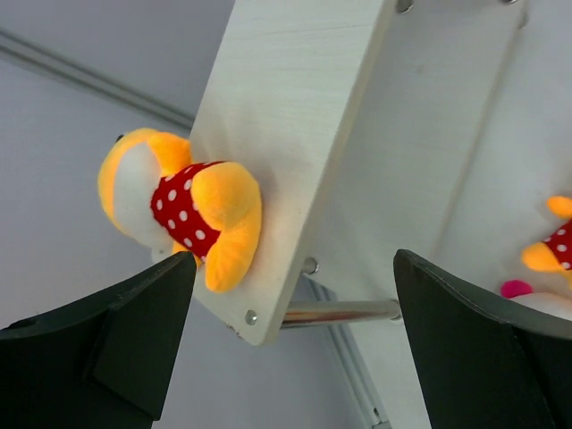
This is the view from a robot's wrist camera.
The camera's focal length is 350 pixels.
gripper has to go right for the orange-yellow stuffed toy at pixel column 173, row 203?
no

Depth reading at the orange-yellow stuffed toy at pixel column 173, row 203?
26.9cm

